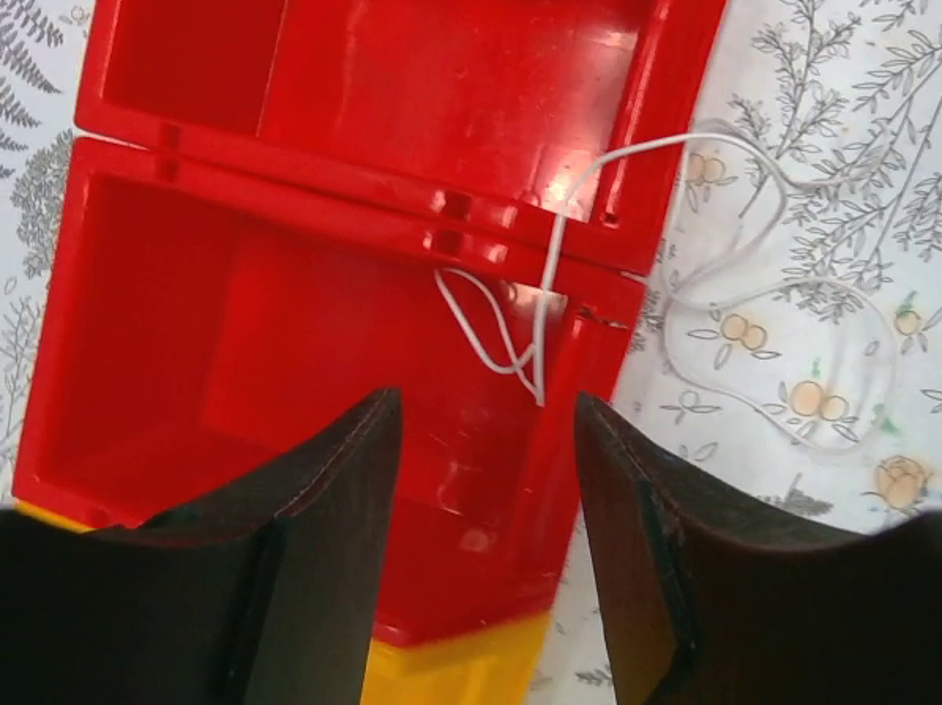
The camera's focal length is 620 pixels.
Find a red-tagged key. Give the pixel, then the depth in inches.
I'd need a view that shows the red-tagged key, and this one doesn't.
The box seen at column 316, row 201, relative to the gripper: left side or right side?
left
